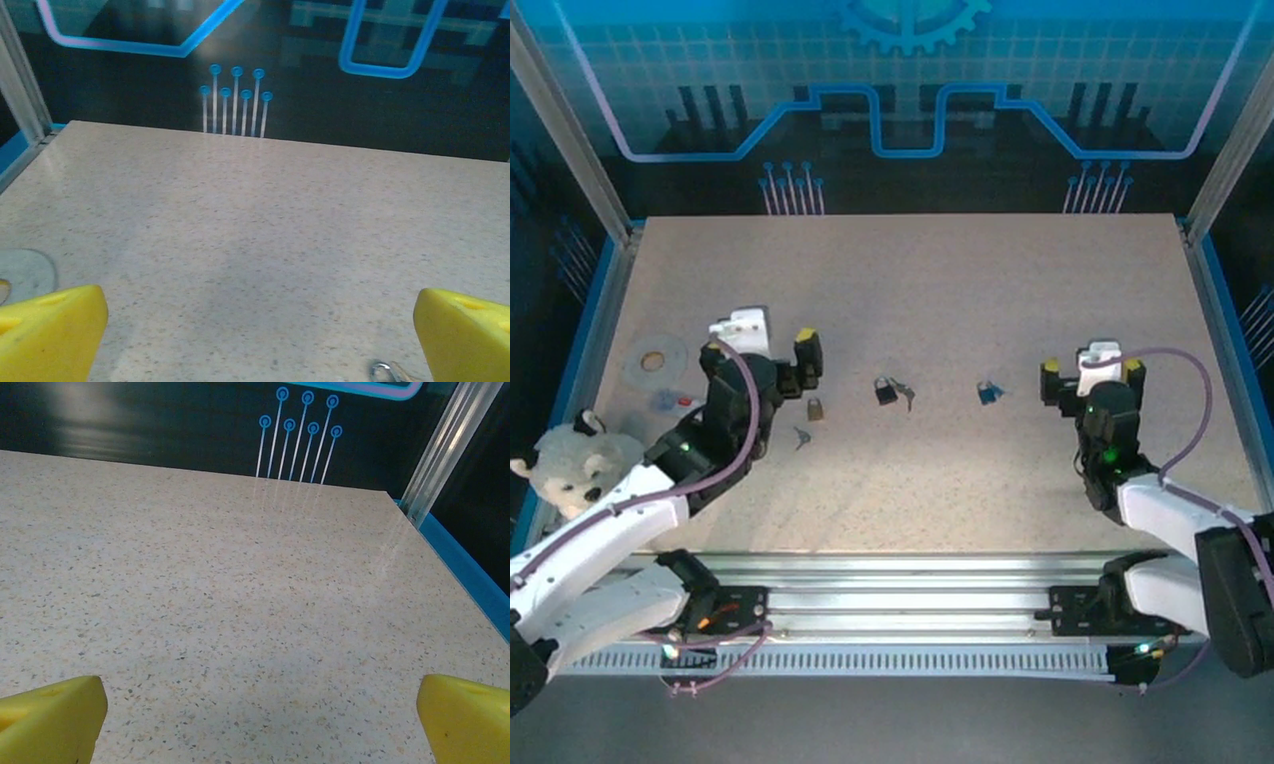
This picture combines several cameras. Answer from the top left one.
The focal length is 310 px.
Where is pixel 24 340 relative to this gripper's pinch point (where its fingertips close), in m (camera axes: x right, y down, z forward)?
(-0.049, -0.003, -0.029)

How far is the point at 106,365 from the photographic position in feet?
0.96

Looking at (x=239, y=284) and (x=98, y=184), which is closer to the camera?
(x=239, y=284)

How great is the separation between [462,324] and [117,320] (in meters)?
0.34

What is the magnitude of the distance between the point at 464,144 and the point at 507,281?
0.975 ft

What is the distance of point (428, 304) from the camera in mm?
86

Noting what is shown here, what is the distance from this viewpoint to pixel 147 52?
0.51m

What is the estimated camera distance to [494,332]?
6.5cm

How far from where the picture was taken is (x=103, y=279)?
358 mm

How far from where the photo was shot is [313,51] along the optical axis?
19.63 inches

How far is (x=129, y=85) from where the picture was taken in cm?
55.0

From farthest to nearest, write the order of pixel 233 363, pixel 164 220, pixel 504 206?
pixel 504 206 → pixel 164 220 → pixel 233 363

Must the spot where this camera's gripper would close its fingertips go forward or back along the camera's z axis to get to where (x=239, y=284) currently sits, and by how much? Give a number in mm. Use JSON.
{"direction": "forward", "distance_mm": 275}

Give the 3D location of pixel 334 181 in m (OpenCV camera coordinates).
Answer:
(0.134, -0.015, 0.526)

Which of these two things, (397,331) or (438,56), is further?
(438,56)

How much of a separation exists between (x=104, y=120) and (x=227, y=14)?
31.0 cm

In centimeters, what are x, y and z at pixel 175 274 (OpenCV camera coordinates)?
(-9.5, 10.1, 37.0)

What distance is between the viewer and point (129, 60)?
51.9 centimetres

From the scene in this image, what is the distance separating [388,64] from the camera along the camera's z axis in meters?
0.51

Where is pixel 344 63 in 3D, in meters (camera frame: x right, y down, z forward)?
(0.147, -0.210, 0.509)

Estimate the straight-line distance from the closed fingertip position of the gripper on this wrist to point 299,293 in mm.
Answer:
292

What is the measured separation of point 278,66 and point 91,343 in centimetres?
50.5

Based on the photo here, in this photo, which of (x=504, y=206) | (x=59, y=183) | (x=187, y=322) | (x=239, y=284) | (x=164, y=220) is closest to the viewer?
(x=187, y=322)

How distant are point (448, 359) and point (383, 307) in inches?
12.44

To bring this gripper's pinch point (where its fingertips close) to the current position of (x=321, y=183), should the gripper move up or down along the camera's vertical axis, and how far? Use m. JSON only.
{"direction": "up", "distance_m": 0.045}

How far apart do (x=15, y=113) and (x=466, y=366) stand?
0.69 meters
